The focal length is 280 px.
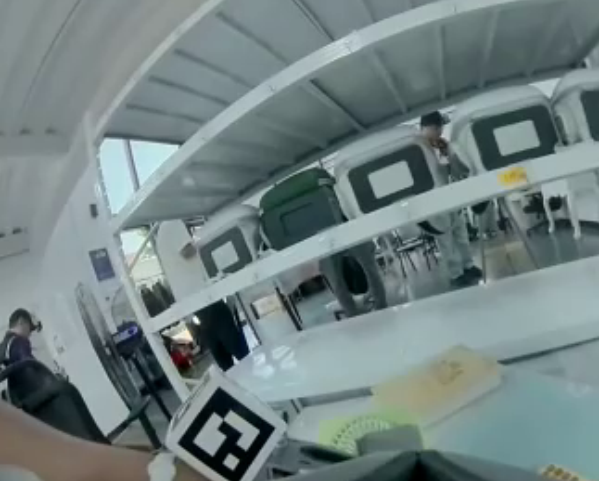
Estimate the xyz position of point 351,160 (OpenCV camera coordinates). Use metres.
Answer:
(0.145, -0.243, 0.857)

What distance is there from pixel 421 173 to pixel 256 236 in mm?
612

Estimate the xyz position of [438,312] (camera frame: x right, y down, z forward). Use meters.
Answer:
(0.502, 0.258, 0.917)

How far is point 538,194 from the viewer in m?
3.33

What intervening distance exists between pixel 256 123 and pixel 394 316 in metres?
0.88

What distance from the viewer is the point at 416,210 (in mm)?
593

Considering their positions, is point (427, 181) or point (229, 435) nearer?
point (229, 435)

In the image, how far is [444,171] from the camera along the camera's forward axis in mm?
773

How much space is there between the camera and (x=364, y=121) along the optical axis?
46.28 inches

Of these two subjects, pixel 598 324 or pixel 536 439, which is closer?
pixel 536 439

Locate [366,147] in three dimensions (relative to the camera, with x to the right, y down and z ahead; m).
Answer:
(0.184, -0.284, 0.842)

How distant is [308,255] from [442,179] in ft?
1.47

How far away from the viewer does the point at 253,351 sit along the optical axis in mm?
1535

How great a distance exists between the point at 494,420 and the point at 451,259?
2634 millimetres

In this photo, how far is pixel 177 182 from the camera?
1122mm

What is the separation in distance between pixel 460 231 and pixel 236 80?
2.33 meters

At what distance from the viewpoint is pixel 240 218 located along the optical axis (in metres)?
1.09

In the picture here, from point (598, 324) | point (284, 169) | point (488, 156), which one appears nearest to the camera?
point (598, 324)

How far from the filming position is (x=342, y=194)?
2.923ft

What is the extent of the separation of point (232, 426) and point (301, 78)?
74.8 centimetres

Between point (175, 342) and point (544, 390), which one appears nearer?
point (544, 390)

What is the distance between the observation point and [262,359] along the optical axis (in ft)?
4.29

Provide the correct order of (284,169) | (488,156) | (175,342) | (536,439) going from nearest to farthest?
(536,439) → (488,156) → (284,169) → (175,342)
